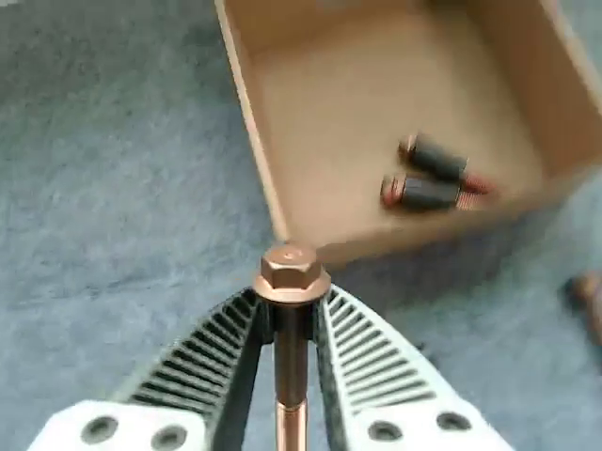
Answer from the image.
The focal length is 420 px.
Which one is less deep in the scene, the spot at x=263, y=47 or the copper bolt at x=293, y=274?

The copper bolt at x=293, y=274.

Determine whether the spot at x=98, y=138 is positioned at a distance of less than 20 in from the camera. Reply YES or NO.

YES.

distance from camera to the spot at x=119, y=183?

Approximately 30.9 cm.

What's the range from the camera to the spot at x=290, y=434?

Approximately 14.7 cm.

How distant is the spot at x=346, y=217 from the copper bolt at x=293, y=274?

Approximately 15.8 cm.

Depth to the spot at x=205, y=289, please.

Approximately 27.6 cm.

